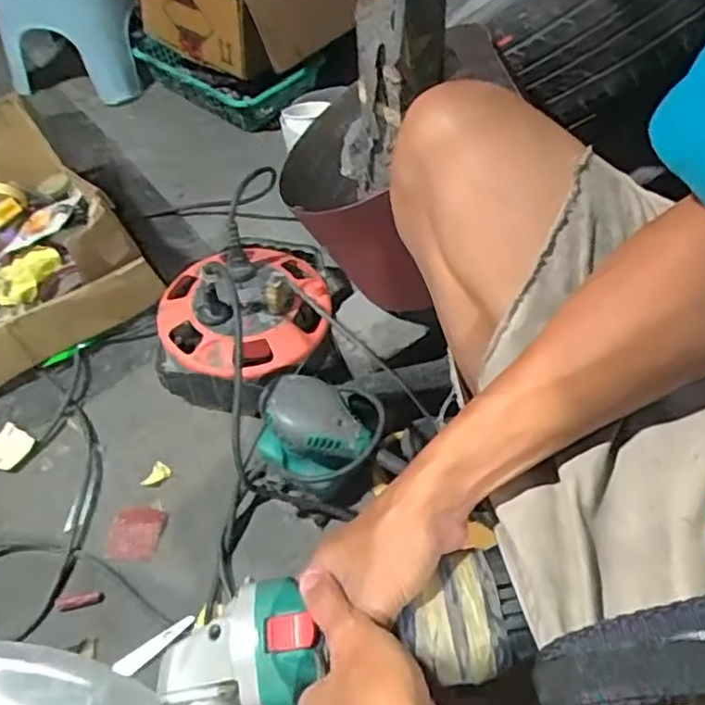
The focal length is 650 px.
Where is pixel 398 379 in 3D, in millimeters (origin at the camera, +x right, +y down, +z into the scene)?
(50, 28, 694)

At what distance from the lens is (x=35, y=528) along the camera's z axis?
708 mm

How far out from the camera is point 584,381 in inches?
13.86

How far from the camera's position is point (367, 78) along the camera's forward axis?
0.53 metres

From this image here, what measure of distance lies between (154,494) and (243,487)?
126mm

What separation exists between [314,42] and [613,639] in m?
1.05

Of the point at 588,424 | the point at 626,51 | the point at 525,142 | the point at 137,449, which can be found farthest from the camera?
the point at 137,449

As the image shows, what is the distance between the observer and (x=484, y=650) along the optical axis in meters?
0.36

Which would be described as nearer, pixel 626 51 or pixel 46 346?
pixel 626 51

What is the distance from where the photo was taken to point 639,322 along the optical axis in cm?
33.9

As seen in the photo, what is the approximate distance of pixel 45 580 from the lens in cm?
67.7

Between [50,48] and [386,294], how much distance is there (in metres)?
1.02

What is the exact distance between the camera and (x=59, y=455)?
2.483 feet

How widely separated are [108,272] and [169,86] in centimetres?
56.0

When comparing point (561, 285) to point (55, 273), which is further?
point (55, 273)

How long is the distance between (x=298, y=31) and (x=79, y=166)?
0.44m

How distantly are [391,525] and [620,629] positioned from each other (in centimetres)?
12.7

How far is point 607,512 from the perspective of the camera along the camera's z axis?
368mm

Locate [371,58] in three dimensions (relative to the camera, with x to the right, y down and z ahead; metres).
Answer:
(0.015, -0.234, 0.510)

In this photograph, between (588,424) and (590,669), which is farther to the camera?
(588,424)

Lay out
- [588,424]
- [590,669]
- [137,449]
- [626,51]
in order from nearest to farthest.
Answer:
[590,669] → [588,424] → [626,51] → [137,449]

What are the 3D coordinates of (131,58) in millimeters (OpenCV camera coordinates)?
(-398, -529, 1162)

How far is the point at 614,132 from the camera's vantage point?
0.74 meters
